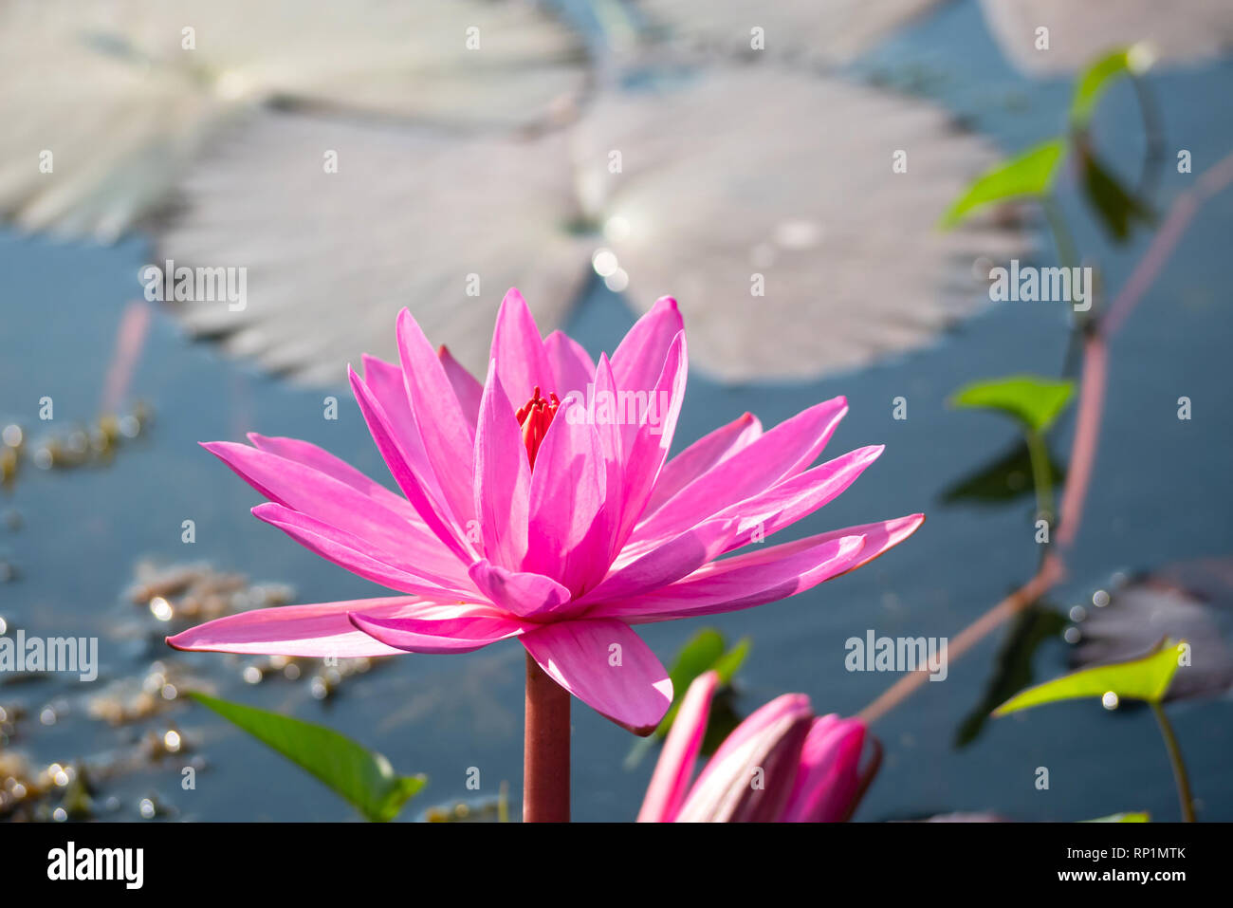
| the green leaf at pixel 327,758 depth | 36cm. |
